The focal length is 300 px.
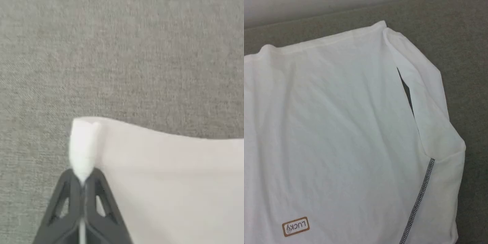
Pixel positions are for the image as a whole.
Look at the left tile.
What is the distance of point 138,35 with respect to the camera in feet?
0.718

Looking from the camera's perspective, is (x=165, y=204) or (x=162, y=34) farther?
(x=162, y=34)

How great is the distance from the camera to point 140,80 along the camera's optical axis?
0.205 m

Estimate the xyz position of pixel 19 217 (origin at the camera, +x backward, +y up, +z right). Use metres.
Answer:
(-0.167, -0.055, -0.058)

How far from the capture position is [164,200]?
158 mm

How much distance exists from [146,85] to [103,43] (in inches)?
1.72

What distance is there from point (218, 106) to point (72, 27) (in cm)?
11.4

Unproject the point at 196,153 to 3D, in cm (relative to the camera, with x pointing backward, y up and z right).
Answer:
(-17.4, -1.8, 4.1)

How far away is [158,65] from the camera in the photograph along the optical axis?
0.210 meters

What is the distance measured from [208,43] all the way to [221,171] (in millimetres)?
95

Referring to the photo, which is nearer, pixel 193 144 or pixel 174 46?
pixel 193 144

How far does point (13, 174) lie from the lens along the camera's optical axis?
0.578ft

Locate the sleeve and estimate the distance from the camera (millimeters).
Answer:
[182, 215], 157 millimeters

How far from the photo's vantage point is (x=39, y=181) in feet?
0.575

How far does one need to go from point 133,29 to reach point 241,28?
0.256 ft

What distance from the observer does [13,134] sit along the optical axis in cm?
18.6

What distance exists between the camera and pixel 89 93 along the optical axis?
0.199 meters
